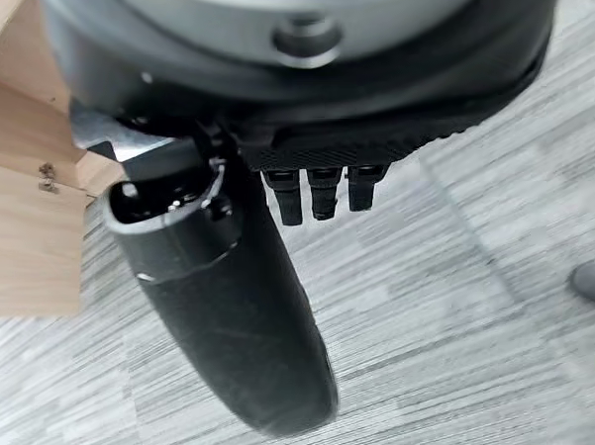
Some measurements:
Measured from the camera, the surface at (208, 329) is 0.075 meters away.
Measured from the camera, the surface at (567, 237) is 0.470 meters away.
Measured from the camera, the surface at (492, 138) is 0.547 meters away.
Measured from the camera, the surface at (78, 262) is 0.950 meters away.
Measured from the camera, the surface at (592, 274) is 0.446 meters away.
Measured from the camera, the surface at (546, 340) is 0.454 meters away.
